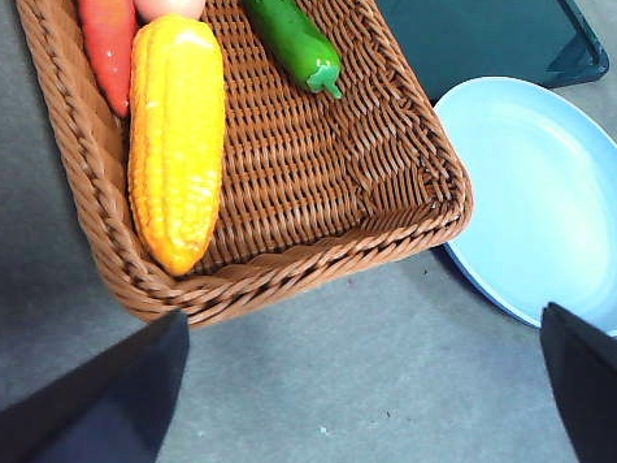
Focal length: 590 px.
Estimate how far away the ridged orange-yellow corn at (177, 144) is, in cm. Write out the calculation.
Actual size ~ 4.3 cm
Endpoints: (130, 143), (223, 146)
Apparent size = sqrt((223 - 130)**2 + (146 - 143)**2) = 93 px
Depth = focal length * actual size / apparent size = 590 * 4.3 / 93 = 27.3 cm
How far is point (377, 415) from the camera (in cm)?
31.4
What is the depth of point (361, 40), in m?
0.367
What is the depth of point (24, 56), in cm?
32.6
